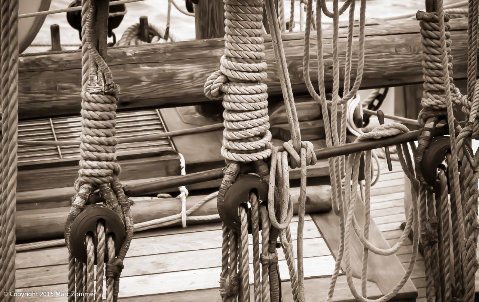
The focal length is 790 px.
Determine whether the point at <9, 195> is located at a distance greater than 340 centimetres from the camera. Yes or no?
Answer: no
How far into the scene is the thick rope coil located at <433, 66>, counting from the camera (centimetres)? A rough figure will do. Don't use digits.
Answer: two hundred fifty-six centimetres
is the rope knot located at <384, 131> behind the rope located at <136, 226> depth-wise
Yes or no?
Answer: no
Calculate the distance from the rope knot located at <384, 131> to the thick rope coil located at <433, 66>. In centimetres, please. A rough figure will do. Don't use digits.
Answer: twenty-six centimetres
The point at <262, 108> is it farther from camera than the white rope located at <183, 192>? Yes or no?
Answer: no
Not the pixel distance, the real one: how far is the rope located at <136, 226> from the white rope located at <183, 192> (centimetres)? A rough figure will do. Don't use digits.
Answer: twenty-nine centimetres
